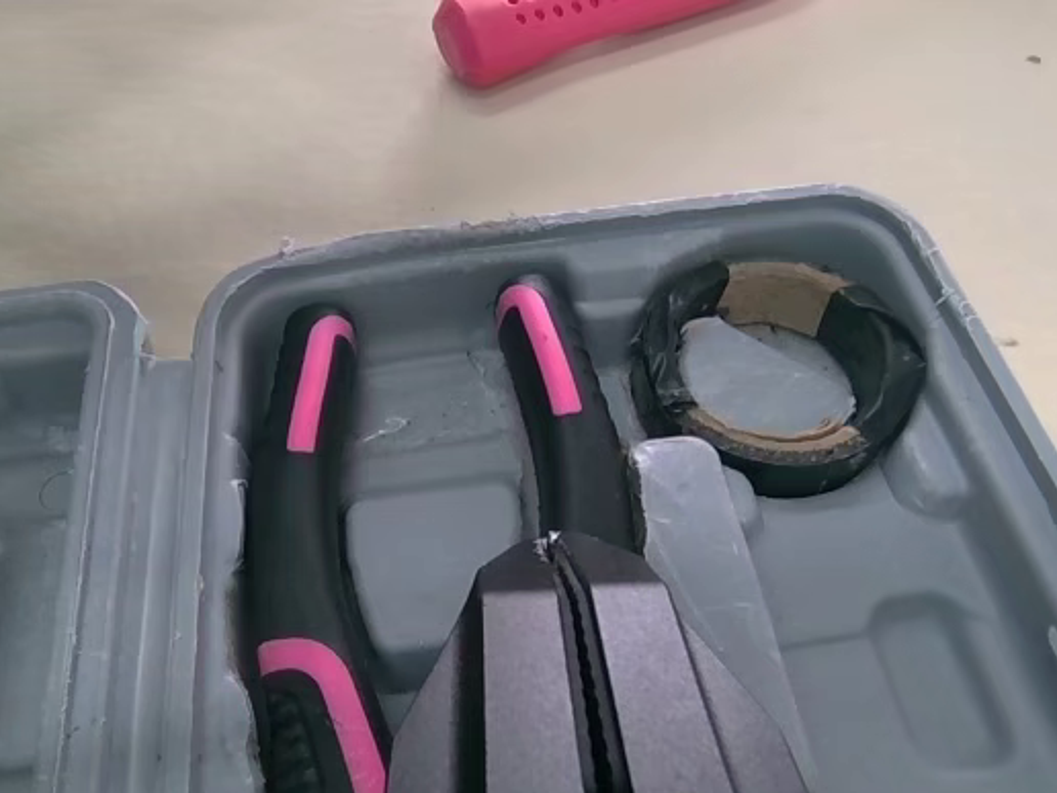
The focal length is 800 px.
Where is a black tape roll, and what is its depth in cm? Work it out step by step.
Position in the image: (801, 298)
Endpoints: (648, 301), (894, 436)
Size in the image = sqrt((894 - 648)^2 + (436 - 301)^2) = 281 px
Physical size ≈ 4.5 cm
Distance from the camera = focal length * physical size / size in the image = 800 * 4.5 / 281 = 12.8 cm
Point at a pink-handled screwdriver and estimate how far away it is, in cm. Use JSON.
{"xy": [492, 39], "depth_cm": 18.4}
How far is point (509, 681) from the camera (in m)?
0.07
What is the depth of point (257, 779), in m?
0.10
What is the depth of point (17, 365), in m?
0.14
